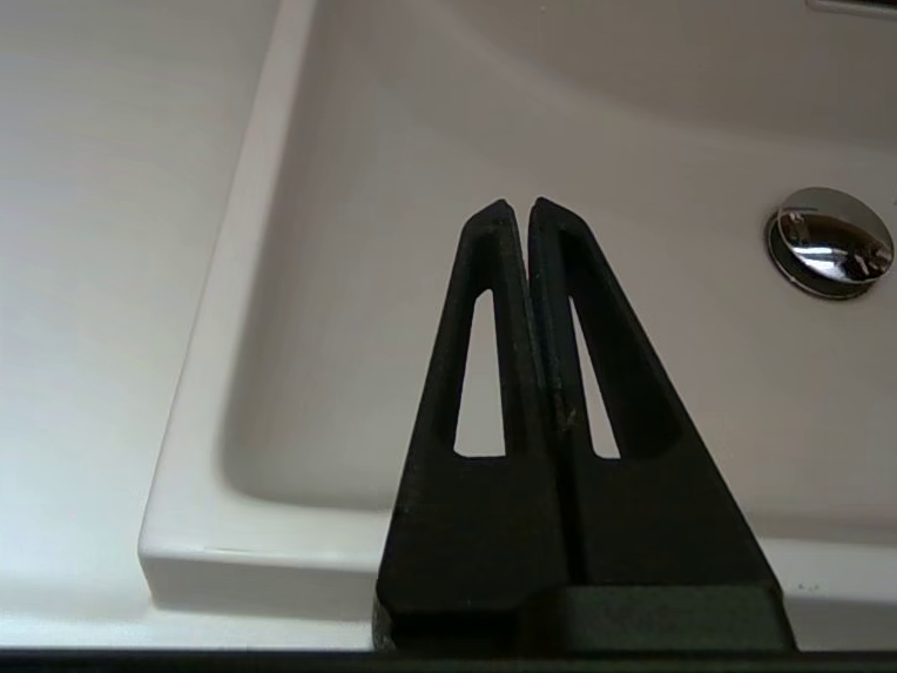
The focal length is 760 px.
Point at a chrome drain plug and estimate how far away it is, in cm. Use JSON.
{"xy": [825, 230], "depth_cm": 43.4}
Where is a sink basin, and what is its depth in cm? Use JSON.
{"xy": [643, 52], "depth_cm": 44.5}
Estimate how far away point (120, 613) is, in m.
0.26
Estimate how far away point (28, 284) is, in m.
0.32
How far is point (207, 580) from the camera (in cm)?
23.2
